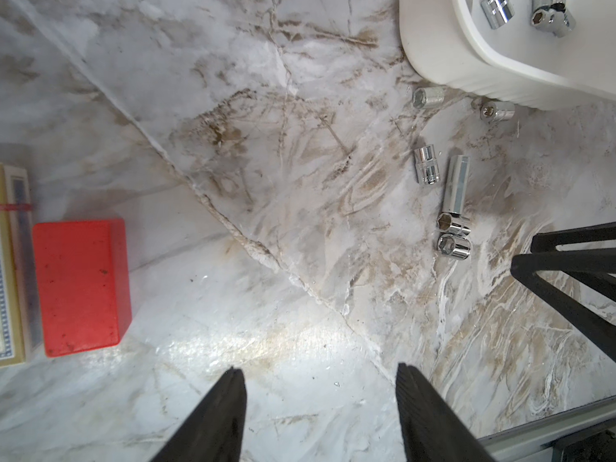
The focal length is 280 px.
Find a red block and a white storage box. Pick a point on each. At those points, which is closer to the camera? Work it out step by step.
Red block: pixel (80, 288), depth ≈ 12.7 cm
White storage box: pixel (436, 30), depth ≈ 18.0 cm
Compare the depths: 12.7 < 18.0
Closer: red block
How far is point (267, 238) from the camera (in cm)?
18.9
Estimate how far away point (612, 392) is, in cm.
40.2
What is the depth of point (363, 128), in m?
0.213
